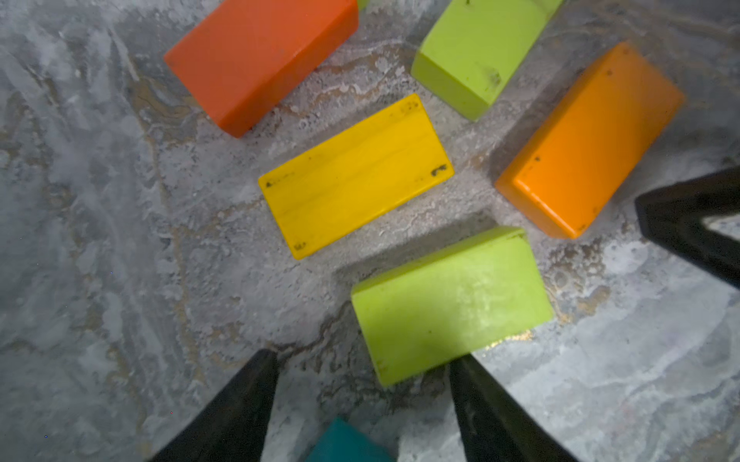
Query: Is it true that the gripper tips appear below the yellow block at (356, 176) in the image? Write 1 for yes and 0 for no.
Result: 1.
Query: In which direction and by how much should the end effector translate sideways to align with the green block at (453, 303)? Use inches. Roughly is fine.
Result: Right: 1 in.
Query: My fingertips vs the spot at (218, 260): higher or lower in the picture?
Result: Lower.
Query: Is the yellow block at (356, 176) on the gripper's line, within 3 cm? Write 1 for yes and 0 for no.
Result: 0
